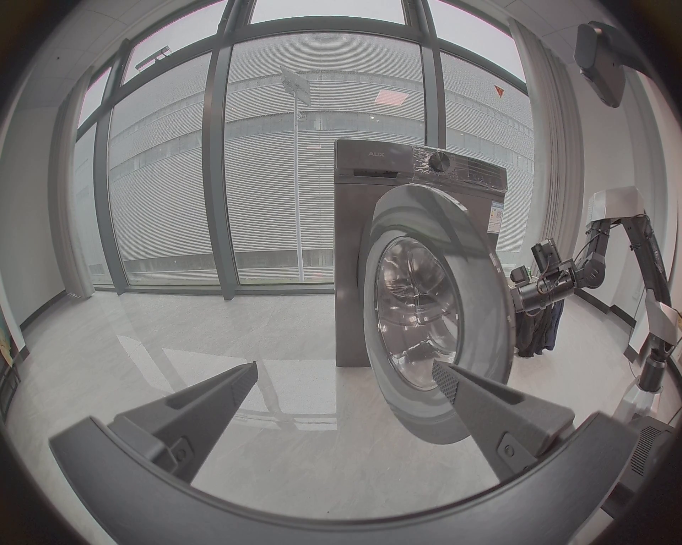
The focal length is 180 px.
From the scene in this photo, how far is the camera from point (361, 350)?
0.692 m

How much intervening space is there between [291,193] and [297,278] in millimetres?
620

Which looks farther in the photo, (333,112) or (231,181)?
(231,181)

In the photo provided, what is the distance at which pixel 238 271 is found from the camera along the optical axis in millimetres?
1339

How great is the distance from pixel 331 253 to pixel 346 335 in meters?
0.770

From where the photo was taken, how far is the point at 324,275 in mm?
1392

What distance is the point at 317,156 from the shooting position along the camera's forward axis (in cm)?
106.6

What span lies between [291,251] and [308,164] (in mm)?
606

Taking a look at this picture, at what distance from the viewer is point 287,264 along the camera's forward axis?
4.413 ft

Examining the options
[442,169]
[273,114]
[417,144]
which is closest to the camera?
[442,169]

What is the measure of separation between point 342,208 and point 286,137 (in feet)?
3.058

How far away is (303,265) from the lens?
1.353 metres

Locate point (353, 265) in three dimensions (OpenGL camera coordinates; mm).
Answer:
(38, 19, -555)

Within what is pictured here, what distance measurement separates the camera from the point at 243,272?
1.348m

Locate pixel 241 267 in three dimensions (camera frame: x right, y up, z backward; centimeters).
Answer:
(-76.5, 3.9, -133.1)

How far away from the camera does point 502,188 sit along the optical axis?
0.454m

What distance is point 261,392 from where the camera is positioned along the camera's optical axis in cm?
61.0

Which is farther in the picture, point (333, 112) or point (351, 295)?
point (333, 112)

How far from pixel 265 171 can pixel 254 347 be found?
42.41 inches

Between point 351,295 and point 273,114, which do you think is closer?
point 351,295

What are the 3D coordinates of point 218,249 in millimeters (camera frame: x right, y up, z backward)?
(-825, 155, -1111)

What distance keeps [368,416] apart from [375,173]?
0.770 m

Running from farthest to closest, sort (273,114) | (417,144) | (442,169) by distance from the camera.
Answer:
(417,144) > (273,114) > (442,169)
